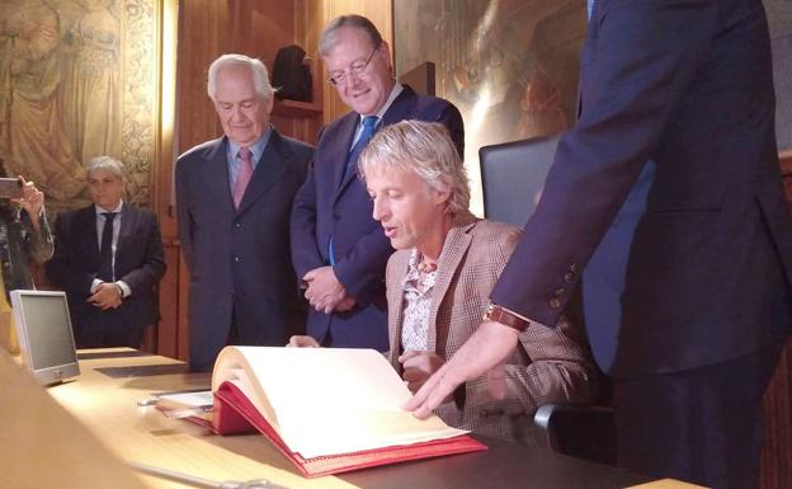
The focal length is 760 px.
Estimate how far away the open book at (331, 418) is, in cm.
104.7
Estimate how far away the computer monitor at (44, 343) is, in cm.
194.5
